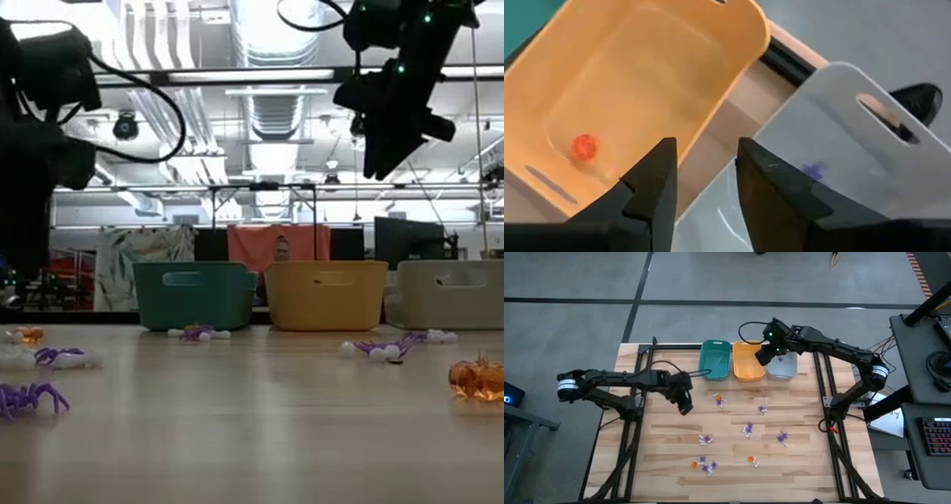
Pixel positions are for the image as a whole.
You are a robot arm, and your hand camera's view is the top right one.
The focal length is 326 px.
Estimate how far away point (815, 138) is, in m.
0.31
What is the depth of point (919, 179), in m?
0.26
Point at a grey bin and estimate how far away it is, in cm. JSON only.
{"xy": [856, 164], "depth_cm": 30.3}
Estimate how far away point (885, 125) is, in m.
0.27
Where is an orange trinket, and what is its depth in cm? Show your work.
Pixel: (585, 146)
Opposite edges: (584, 135), (584, 162)
Size in the image = 162 - 135 = 27 px
Real size ≈ 2.4 cm
Depth = focal length · real size / size in the image = 326 · 2.4 / 27 = 29.0 cm
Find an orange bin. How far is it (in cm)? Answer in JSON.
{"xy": [623, 73], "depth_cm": 31.1}
